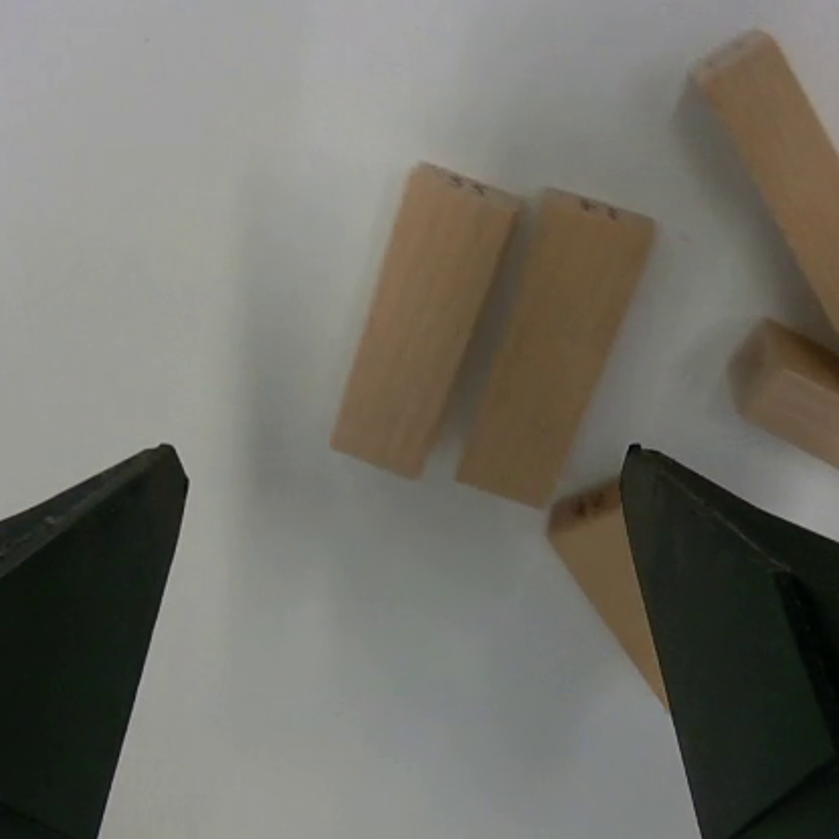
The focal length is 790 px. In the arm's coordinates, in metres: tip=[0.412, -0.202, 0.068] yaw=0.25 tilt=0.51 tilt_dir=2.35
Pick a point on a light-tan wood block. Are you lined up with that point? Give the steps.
Light-tan wood block: at (747, 81)
Going straight down, the gripper lands at: (454, 374)
Error right in the image ≈ 0.054 m
Error up in the image ≈ 0.067 m
Image right, in the arm's axes = (cos(yaw), sin(yaw)) = (cos(0.25), sin(0.25)) = (0.969, 0.247)
Image up, in the arm's axes = (-sin(yaw), cos(yaw)) = (-0.247, 0.969)
Move = error right × image right + error up × image up = 0.054 × (0.969, 0.247) + 0.067 × (-0.247, 0.969) = (0.036, 0.078) m
Target = tip + move = (0.412, -0.202) + (0.036, 0.078) = (0.448, -0.124) m
Length of the move = √(0.036² + 0.078²) = 0.086 m
Lined up (within 0.02 m)? 0.086 ≥ 0.02, so no
